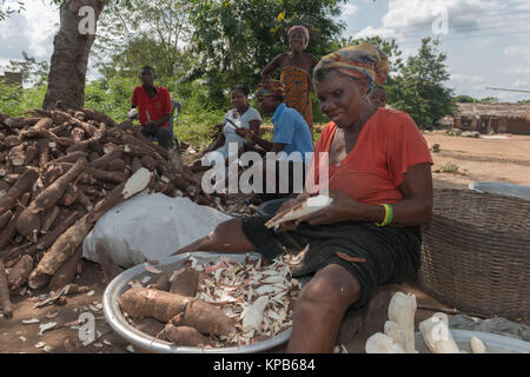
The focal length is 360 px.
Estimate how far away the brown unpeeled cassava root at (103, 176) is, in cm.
252.1
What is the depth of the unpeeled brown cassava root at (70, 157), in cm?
256.2
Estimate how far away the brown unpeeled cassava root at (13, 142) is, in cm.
268.2
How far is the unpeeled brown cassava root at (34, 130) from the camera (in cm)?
266.8
